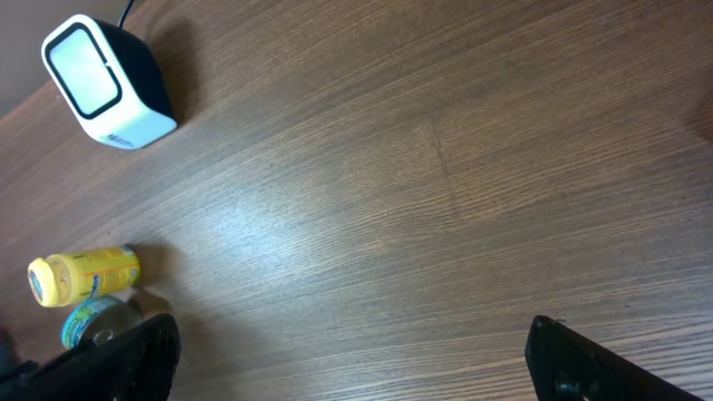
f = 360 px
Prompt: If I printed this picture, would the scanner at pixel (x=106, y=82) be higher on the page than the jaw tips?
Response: Yes.

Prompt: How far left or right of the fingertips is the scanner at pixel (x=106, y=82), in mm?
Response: It comes to 261 mm left.

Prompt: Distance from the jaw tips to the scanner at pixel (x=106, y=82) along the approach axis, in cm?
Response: Roughly 31.9 cm.

